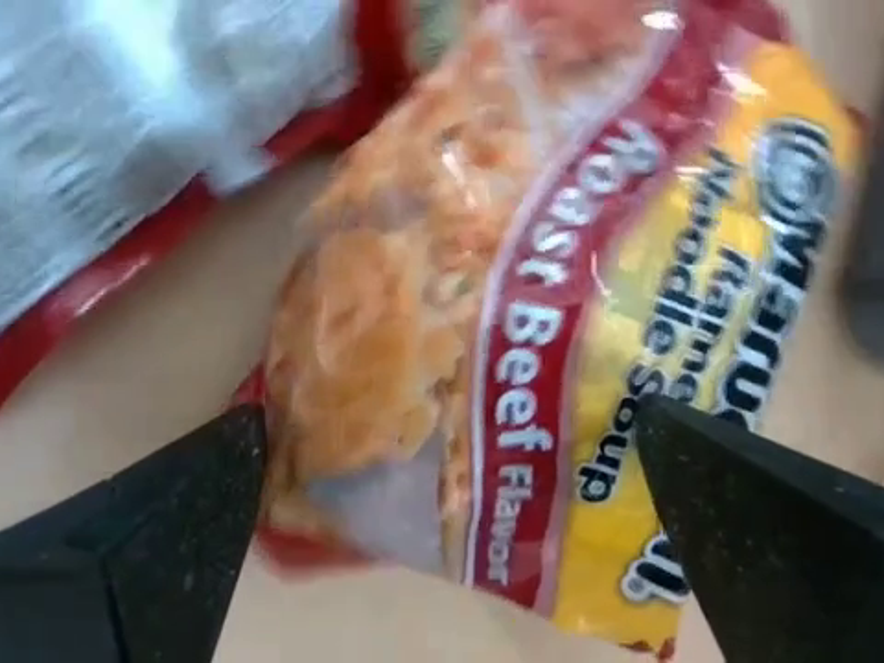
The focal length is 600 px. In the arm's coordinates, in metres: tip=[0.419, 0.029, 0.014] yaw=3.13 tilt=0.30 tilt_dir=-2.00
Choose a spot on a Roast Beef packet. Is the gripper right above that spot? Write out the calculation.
Roast Beef packet: at (546, 314)
Spot straight below the gripper: (455, 434)
Error right in the picture: about 0.011 m
Error up in the picture: about 0.023 m
Picture right, in the arm's axes = (cos(yaw), sin(yaw)) = (cos(3.13), sin(3.13)) = (-1.000, 0.012)
Picture up, in the arm's axes = (-sin(yaw), cos(yaw)) = (-0.012, -1.000)
Move = error right * picture right + error up * picture up = 0.011 * (-1.000, 0.012) + 0.023 * (-0.012, -1.000) = (-0.011, -0.023) m
New position = tip + move = (0.419, 0.029) + (-0.011, -0.023) = (0.408, 0.006) m
Distance to move = sqrt((-0.011)^2 + (-0.023)^2) = 0.025 m
Lined up (within 0.02 m)? 0.025 >= 0.02, so no
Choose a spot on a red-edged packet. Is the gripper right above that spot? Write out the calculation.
Red-edged packet: at (48, 168)
Spot straight below the gripper: (455, 434)
Error right in the picture: about -0.065 m
Error up in the picture: about 0.044 m
Picture right, in the arm's axes = (cos(yaw), sin(yaw)) = (cos(3.13), sin(3.13)) = (-1.000, 0.012)
Picture up, in the arm's axes = (-sin(yaw), cos(yaw)) = (-0.012, -1.000)
Move = error right * picture right + error up * picture up = -0.065 * (-1.000, 0.012) + 0.044 * (-0.012, -1.000) = (0.064, -0.045) m
New position = tip + move = (0.419, 0.029) + (0.064, -0.045) = (0.483, -0.016) m
Distance to move = sqrt(0.064^2 + (-0.045)^2) = 0.078 m
Lined up (within 0.02 m)? 0.078 >= 0.02, so no
